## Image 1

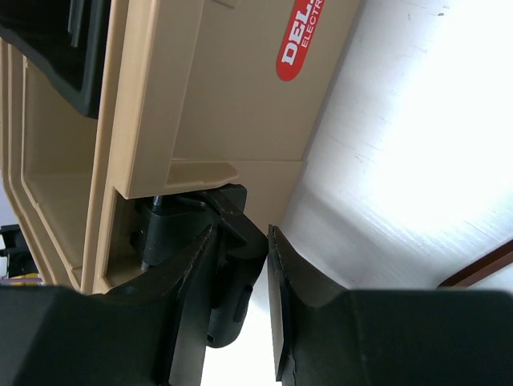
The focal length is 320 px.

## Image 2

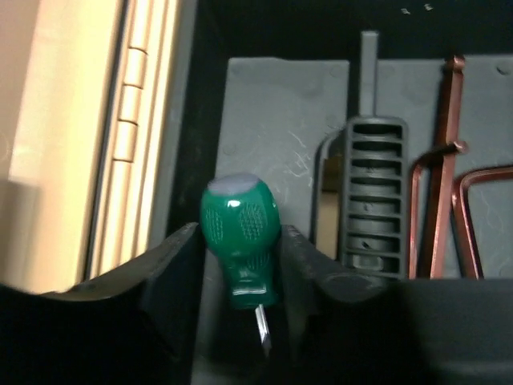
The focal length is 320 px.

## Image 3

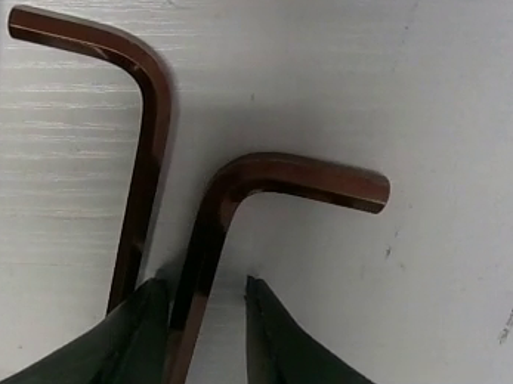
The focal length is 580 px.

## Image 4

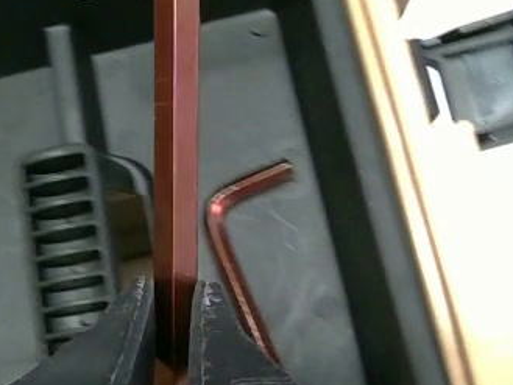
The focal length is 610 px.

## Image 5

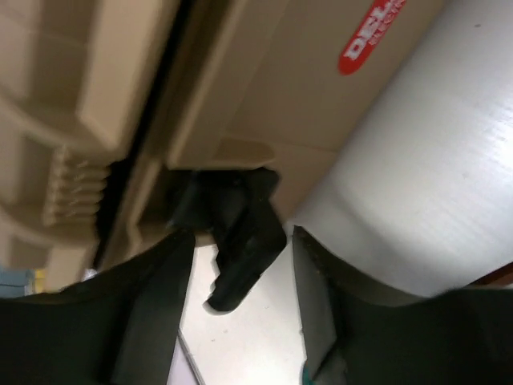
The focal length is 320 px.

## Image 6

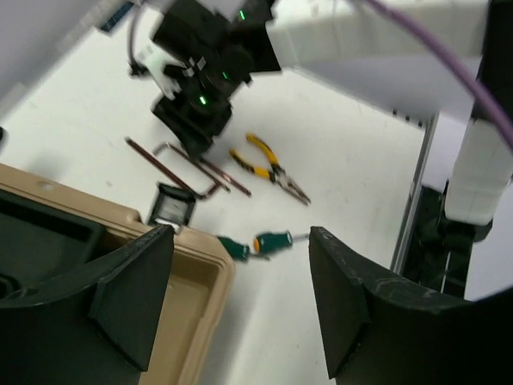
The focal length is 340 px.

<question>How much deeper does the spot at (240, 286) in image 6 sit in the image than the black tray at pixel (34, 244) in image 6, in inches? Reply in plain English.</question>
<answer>About 5.8 inches.</answer>
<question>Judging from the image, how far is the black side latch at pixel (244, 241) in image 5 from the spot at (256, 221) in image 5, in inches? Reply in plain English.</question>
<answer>It's about 0.4 inches.</answer>
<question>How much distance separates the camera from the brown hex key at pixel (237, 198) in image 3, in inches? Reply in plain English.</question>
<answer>5.3 inches.</answer>
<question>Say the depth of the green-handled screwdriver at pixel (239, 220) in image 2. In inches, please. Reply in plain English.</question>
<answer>Estimated at 5.1 inches.</answer>
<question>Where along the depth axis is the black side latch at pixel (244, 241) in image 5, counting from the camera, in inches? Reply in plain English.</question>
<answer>Maybe 6.0 inches.</answer>
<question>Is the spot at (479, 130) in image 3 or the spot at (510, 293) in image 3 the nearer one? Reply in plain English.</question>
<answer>The spot at (479, 130) in image 3, by the look of it.</answer>
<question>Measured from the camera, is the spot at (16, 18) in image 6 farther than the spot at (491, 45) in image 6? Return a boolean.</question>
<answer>true</answer>
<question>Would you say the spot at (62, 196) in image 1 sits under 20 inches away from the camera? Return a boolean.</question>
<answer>true</answer>
